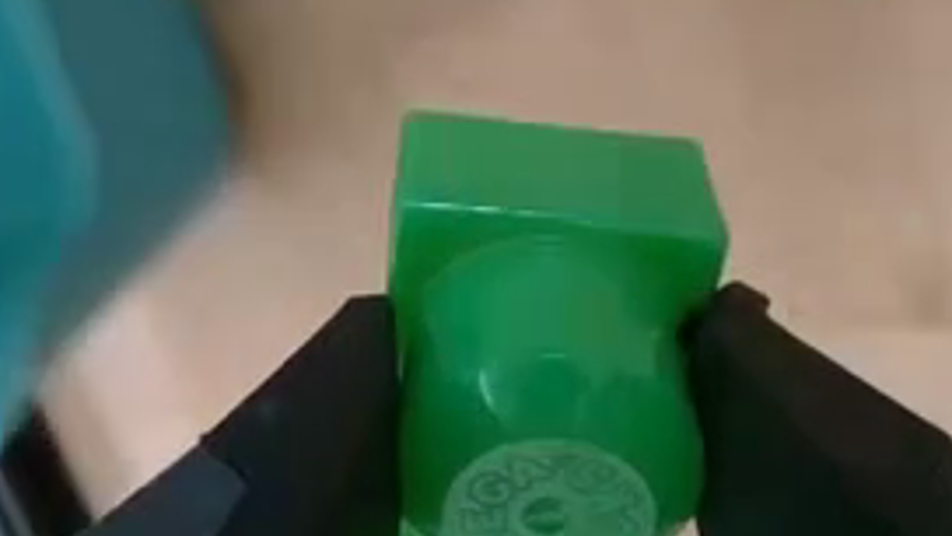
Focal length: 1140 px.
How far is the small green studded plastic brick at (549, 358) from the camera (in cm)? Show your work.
Real size ~ 2.2 cm
Edge pixels: (401, 344), (680, 372)
Apparent size = sqrt((680 - 401)**2 + (372 - 344)**2) = 280 px
Distance from the camera = focal length * real size / apparent size = 1140 * 2.2 / 280 = 9.0 cm
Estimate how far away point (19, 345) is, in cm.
17.7
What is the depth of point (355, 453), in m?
0.071
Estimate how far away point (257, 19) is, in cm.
22.7
